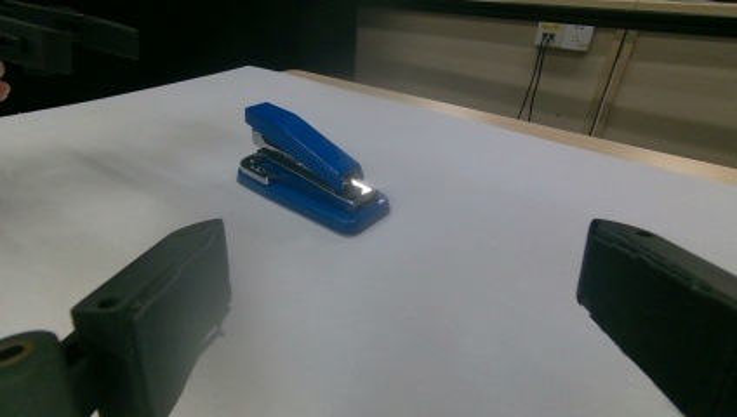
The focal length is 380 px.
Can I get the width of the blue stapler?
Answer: 5.7 centimetres
